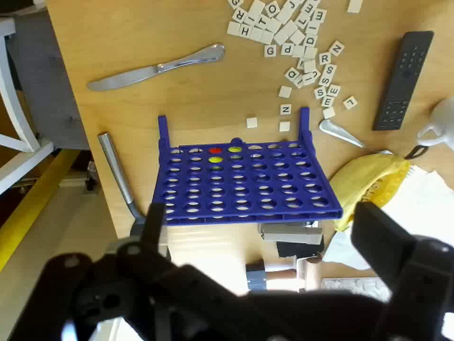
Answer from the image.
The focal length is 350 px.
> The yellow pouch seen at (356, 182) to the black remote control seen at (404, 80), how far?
about 20.3 cm
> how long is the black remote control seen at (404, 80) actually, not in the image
about 17.6 cm
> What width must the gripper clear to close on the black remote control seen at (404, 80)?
about 5.0 cm
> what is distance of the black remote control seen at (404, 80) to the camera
about 58.6 cm
